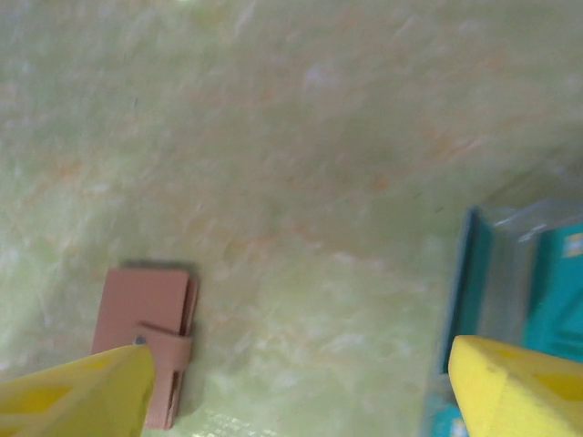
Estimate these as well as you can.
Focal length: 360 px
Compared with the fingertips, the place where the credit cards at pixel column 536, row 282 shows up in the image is higher.
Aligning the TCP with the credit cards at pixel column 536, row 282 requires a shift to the right.
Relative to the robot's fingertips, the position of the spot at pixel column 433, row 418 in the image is lower.
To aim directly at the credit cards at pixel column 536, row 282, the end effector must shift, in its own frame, down.
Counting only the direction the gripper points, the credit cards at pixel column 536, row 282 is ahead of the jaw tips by 8 cm.
